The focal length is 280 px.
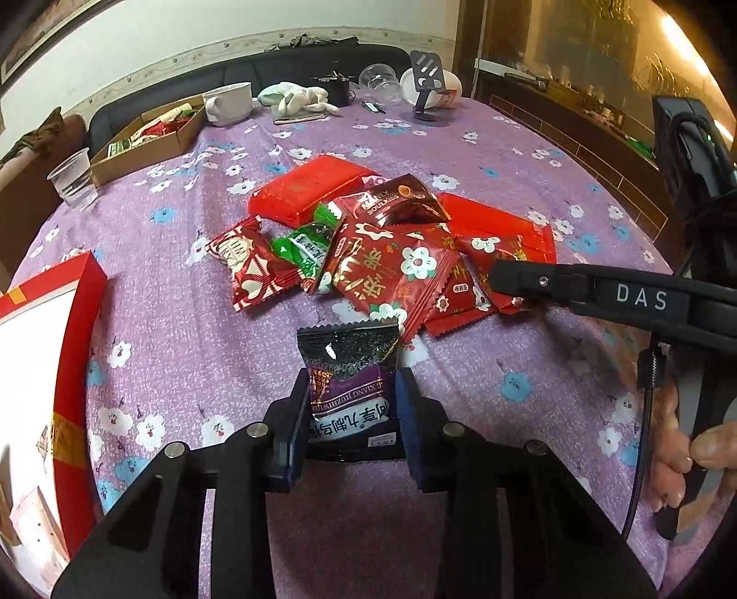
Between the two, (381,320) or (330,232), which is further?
(330,232)

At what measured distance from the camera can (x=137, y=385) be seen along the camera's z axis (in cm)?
11.7

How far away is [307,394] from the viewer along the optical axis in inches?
3.93

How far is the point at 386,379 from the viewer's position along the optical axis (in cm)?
11.1

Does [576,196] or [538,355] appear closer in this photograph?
[538,355]

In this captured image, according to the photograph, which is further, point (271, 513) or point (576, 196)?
point (576, 196)

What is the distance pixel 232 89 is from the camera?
31.8cm

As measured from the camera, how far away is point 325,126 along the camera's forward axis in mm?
338

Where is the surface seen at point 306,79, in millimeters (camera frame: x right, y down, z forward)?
(-230, -1058, 1032)

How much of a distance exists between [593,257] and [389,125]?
0.315 meters

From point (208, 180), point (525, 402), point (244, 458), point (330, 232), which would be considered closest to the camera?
point (244, 458)

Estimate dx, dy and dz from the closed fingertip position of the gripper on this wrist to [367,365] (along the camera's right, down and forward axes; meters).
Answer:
(0.005, -0.009, -0.017)

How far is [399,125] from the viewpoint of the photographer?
352mm

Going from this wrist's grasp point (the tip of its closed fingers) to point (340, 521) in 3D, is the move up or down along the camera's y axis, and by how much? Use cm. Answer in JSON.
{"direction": "down", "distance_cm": 5.2}

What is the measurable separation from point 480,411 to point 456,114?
518 mm

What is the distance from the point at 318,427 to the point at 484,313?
0.109 meters

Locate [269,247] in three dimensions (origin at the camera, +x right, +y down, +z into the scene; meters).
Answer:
(-0.049, -0.032, 0.159)

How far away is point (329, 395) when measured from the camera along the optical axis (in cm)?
10.6

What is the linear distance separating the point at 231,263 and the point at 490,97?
1464mm

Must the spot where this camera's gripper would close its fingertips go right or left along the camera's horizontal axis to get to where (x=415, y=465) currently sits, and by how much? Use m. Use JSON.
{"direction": "right", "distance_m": 0.018}

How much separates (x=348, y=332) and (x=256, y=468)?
0.230ft

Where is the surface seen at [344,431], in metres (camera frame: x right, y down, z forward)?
(-0.004, 0.050, 0.103)

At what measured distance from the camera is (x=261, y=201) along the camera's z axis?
0.195m

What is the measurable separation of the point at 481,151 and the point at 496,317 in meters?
0.273

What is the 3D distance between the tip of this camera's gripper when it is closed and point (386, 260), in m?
0.061

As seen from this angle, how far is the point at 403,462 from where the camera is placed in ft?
0.345

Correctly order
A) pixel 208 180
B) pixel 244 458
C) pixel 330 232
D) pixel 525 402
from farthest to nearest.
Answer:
pixel 208 180 > pixel 330 232 > pixel 525 402 > pixel 244 458
